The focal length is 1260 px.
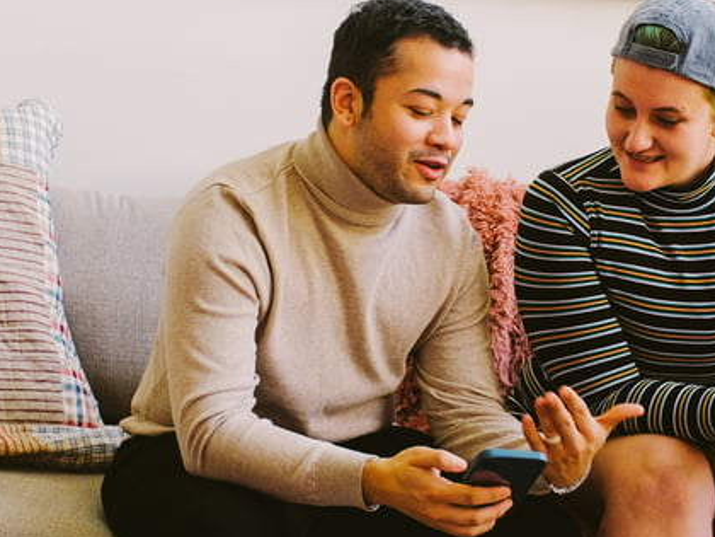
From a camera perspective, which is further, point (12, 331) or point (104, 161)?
point (104, 161)

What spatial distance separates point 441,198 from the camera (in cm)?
177

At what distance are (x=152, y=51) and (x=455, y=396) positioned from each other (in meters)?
0.99

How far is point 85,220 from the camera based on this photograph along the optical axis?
2.10m

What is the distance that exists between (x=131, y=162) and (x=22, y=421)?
2.18ft

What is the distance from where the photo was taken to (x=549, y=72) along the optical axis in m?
2.40

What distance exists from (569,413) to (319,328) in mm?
344

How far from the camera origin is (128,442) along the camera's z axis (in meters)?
1.66

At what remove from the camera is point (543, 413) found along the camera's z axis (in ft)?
4.81

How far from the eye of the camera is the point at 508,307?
1932 millimetres

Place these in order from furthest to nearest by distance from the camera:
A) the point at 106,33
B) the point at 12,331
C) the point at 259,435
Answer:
1. the point at 106,33
2. the point at 12,331
3. the point at 259,435

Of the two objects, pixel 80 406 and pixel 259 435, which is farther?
pixel 80 406

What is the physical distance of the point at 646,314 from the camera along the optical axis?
64.2 inches

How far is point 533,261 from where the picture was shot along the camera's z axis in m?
1.64

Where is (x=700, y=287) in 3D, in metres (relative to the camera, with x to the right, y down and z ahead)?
(0.44, 0.02, 1.62)

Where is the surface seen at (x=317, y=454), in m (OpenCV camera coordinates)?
(-0.05, 0.21, 1.45)

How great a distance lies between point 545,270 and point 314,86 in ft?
2.89

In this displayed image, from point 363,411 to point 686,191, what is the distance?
1.69ft

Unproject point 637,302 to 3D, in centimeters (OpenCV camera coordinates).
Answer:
(36, 4, 163)

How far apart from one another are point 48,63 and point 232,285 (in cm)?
100

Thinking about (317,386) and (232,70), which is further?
(232,70)

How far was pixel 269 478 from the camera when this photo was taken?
145cm

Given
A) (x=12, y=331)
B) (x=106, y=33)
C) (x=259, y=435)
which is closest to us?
(x=259, y=435)
